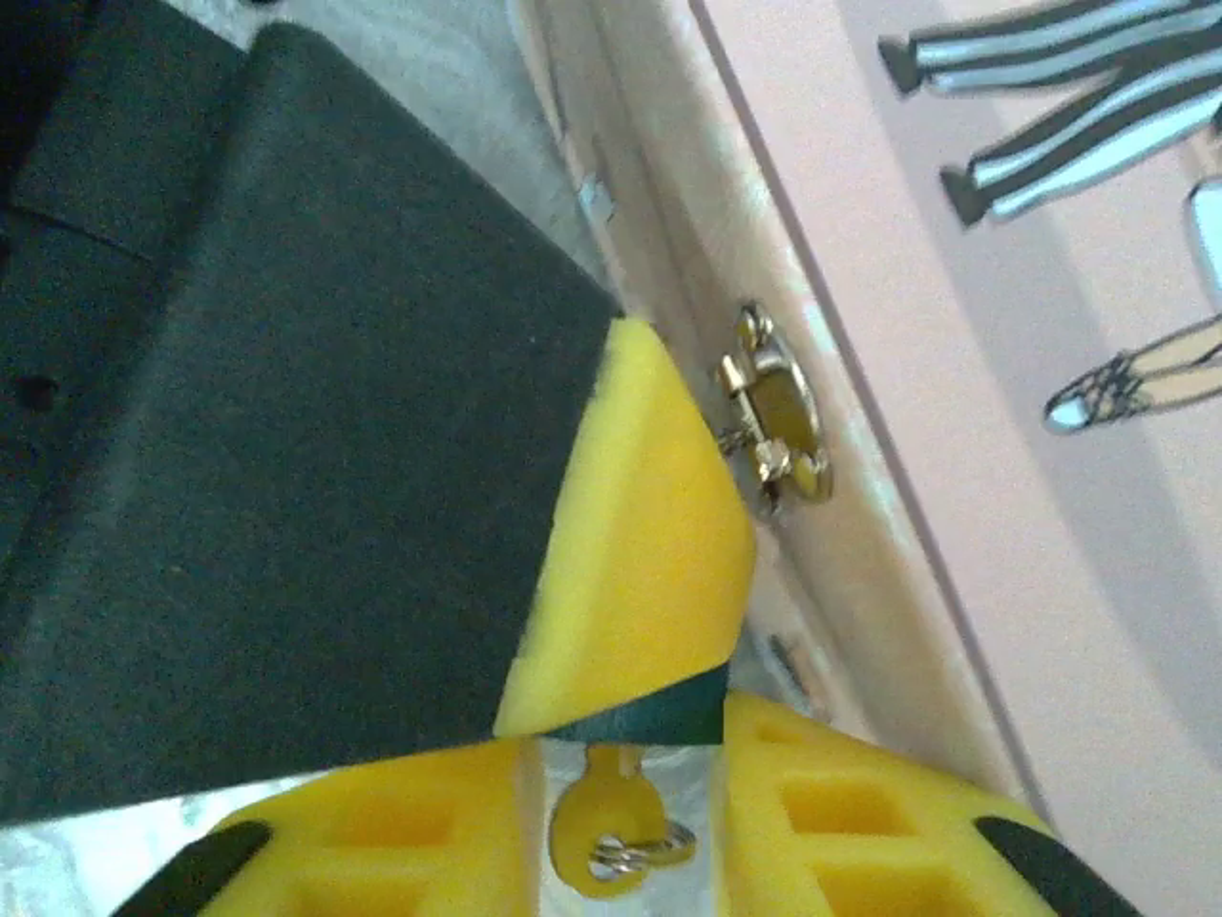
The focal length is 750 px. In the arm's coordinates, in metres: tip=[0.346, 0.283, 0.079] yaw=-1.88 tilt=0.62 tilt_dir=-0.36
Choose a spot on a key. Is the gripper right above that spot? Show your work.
Key: at (608, 822)
Going straight down, the gripper lands at: (621, 736)
Gap right in the image: about -0.002 m
Gap up in the image: about -0.011 m
Image right, in the arm's axes = (cos(yaw), sin(yaw)) = (cos(-1.88), sin(-1.88)) = (-0.304, -0.953)
Image up, in the arm's axes = (-sin(yaw), cos(yaw)) = (0.953, -0.304)
Move = gap right * image right + gap up * image up = -0.002 * (-0.304, -0.953) + (-0.011) * (0.953, -0.304) = (-0.010, 0.005) m
Target = tip + move = (0.346, 0.283) + (-0.010, 0.005) = (0.336, 0.288) m
Distance to move = sqrt((-0.010)^2 + 0.005^2) = 0.011 m
Lined up (within 0.02 m)? 0.011 < 0.02, so yes
